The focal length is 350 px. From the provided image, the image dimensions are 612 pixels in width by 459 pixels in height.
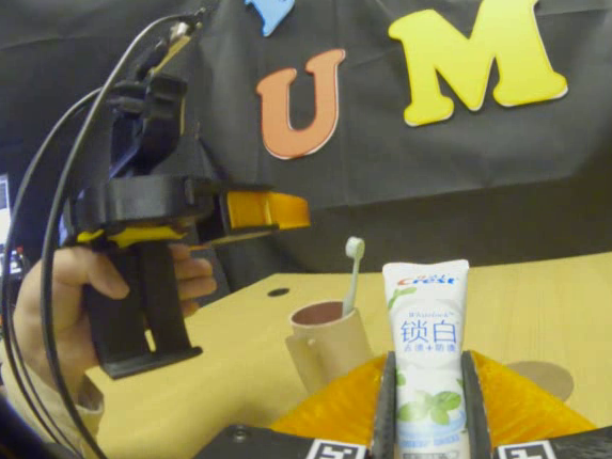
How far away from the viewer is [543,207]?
0.530 metres

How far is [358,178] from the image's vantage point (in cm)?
79.8

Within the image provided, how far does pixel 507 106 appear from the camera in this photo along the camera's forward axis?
1.771 feet

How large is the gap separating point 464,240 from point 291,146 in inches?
21.82

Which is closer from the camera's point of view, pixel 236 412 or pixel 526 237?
pixel 236 412

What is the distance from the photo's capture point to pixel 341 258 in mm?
857

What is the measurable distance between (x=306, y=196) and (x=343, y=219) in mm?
138

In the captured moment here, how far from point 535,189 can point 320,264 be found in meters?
0.567

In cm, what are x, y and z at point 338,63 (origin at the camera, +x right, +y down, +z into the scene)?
(5.3, -49.4, 82.3)

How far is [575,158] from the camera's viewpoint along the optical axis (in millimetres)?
463

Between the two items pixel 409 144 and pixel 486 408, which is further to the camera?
pixel 409 144

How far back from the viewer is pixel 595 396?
18.7cm

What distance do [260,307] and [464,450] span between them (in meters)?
0.701

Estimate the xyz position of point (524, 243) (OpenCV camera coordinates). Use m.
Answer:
(0.420, 0.039, 0.572)

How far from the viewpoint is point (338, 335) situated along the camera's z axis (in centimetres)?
33.2

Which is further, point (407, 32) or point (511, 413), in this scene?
point (407, 32)

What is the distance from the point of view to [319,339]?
0.330 metres

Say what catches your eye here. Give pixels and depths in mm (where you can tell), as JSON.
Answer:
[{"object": "toothbrush", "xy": [352, 272]}, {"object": "upright white toothpaste tube", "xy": [426, 366], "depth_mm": 118}, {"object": "round brown coaster", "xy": [545, 375], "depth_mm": 251}, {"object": "cup", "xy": [327, 341], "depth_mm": 331}]
